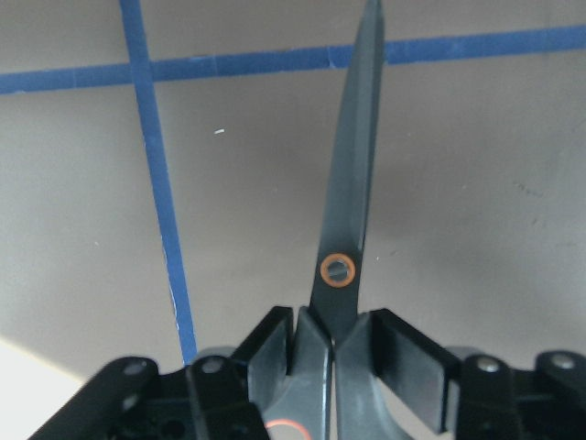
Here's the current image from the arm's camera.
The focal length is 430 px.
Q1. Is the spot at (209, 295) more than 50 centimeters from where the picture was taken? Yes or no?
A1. No.

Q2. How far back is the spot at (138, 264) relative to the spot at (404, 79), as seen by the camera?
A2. Looks like 4.0 centimeters.

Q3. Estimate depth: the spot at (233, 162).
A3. That's 22.1 centimeters.

